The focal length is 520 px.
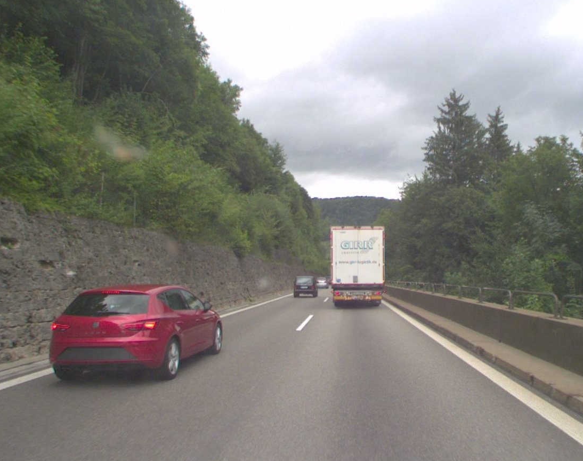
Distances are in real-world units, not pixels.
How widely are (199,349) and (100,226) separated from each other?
7.07 m

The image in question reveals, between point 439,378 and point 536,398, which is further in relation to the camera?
point 439,378

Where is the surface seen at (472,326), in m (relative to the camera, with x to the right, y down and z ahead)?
(4.77, 2.47, 12.84)

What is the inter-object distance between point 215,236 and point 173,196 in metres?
6.43

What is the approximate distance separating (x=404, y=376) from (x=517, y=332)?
11.1ft

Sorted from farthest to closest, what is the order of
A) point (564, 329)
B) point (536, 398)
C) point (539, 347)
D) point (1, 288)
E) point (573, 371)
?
point (1, 288), point (539, 347), point (564, 329), point (573, 371), point (536, 398)

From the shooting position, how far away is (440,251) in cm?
4695

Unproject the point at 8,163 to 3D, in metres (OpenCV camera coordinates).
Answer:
(-6.13, -1.41, 12.42)

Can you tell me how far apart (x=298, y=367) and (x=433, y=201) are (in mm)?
42250

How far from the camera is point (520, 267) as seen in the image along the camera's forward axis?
23795 millimetres

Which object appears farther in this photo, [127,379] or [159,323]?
[159,323]

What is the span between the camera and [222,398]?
254 inches

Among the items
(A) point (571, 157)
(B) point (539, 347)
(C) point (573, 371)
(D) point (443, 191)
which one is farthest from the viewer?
(D) point (443, 191)

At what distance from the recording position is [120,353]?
648cm

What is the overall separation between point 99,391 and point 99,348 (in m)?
0.50

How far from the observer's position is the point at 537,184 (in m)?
29.3

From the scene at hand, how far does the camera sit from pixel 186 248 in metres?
22.2

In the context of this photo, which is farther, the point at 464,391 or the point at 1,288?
the point at 1,288

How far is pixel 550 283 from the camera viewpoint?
23596mm

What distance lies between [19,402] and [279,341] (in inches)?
256

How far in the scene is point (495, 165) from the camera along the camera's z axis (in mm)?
50173

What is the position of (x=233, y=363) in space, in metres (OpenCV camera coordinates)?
(-0.98, 2.35, 9.24)

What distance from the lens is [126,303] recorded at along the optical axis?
6.89 m
